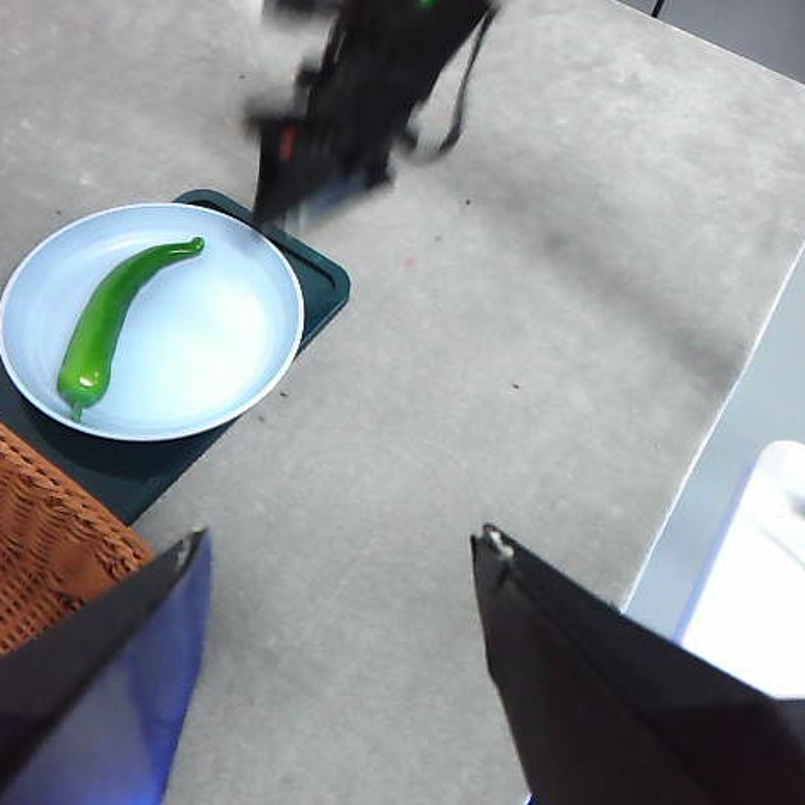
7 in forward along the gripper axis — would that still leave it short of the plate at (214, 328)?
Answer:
Yep.
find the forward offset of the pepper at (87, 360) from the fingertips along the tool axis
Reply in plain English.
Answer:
Only counting the approach direction, the pepper at (87, 360) is forward of the fingertip plane by 15 in.
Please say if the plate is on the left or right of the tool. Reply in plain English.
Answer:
For alignment with the plate, the direction of travel is left.
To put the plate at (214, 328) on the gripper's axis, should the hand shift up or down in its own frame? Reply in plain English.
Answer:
For pointing at the plate at (214, 328), the required vertical shift in the gripper's own frame is down.
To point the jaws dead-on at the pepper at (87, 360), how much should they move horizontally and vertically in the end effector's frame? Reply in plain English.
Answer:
To center the pepper at (87, 360) on the tool axis, the gripper moves 7 in to the left and 3 in down.
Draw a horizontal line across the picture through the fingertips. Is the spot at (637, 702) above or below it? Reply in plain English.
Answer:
In the picture, the spot at (637, 702) is below the fingertips.
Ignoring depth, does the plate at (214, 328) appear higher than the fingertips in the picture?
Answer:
Yep.
